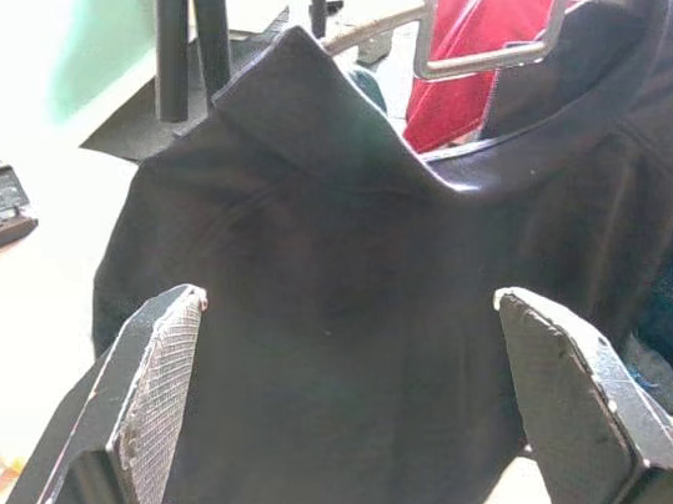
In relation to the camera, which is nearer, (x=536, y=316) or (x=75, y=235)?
(x=536, y=316)

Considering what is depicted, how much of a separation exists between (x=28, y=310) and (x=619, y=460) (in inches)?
27.58

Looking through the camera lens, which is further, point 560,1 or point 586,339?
point 560,1

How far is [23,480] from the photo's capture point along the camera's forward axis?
0.064m

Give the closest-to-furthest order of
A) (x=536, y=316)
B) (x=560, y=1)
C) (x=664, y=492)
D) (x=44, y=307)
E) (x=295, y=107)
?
(x=664, y=492) → (x=536, y=316) → (x=295, y=107) → (x=560, y=1) → (x=44, y=307)

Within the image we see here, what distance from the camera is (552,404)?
8.8cm

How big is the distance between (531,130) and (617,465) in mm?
182

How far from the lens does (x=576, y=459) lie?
0.081 meters

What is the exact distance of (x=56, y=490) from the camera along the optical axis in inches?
2.41

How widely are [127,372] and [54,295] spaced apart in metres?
0.675

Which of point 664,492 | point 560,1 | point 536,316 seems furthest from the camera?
point 560,1

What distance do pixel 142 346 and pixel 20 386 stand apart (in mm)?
660

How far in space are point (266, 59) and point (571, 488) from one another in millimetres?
134

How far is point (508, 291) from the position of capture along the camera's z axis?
113 millimetres

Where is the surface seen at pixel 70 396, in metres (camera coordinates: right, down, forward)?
(-0.039, 0.021, 0.074)

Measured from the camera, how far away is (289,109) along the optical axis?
159 millimetres

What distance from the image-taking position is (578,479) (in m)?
0.080

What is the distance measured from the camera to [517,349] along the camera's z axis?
0.106 metres

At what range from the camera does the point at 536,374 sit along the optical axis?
0.313 feet

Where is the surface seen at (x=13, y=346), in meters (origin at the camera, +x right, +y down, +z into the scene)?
(-0.382, 0.112, 0.594)

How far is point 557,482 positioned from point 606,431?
0.021m

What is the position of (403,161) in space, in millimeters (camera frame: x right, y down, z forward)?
(22, -30, 168)
